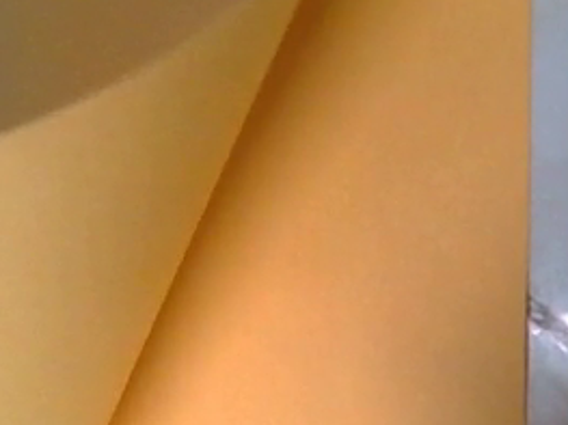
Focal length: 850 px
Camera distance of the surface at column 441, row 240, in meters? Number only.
0.073

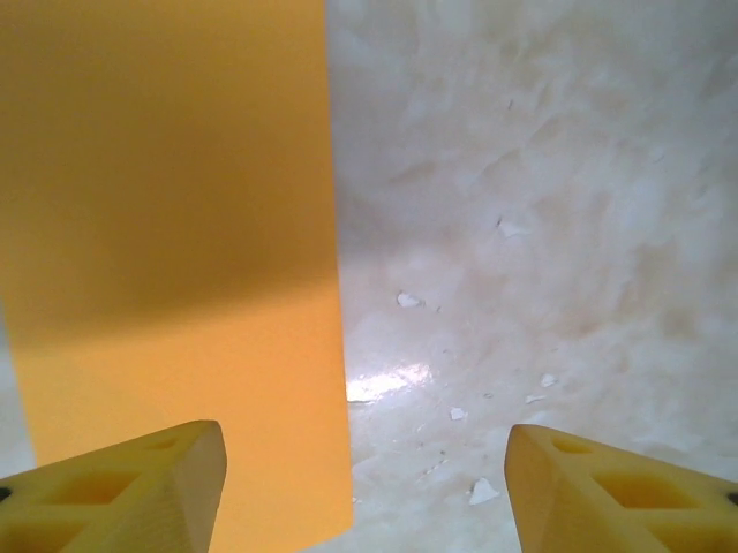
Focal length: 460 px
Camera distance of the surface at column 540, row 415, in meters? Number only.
0.204

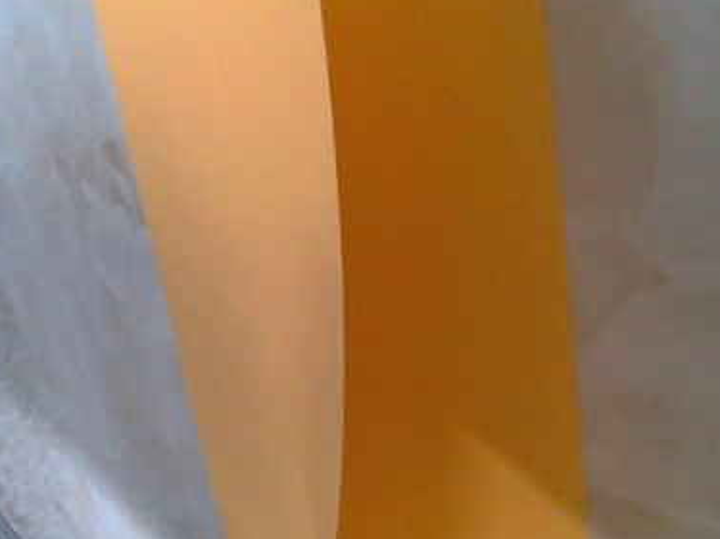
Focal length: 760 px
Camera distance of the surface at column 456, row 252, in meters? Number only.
0.092

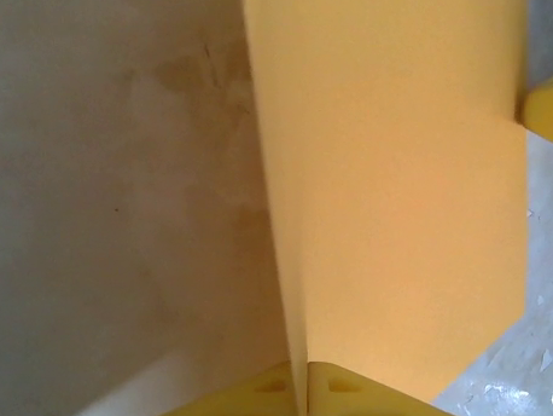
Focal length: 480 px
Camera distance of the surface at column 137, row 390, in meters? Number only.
0.103

